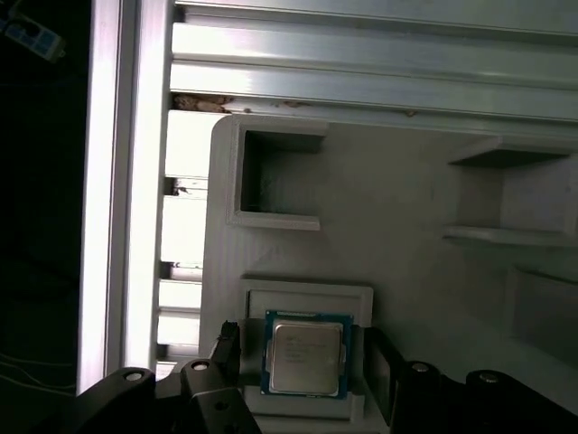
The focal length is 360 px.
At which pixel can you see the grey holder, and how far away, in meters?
(398, 227), 0.163 meters

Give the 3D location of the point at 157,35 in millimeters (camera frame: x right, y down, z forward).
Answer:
(-60, -87, 165)

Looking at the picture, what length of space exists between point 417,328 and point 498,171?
3.19 inches

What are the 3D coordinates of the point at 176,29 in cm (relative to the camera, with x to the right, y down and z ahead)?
(-5.2, -9.1, 16.6)

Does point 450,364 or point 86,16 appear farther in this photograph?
point 86,16

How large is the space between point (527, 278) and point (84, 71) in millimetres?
1133

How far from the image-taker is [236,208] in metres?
0.124

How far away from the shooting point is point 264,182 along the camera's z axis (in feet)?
0.529

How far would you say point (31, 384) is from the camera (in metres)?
1.020

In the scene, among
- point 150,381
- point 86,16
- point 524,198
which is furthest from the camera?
point 86,16

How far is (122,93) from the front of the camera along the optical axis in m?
0.167

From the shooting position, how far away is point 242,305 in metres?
0.152

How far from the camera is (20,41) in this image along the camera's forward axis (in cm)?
95.3

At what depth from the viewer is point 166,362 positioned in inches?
6.77

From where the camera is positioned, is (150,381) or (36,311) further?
(36,311)

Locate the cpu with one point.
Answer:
[306, 355]

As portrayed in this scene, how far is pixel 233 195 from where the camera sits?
4.89 inches

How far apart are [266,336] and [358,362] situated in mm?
42

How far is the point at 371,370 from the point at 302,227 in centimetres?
6.5
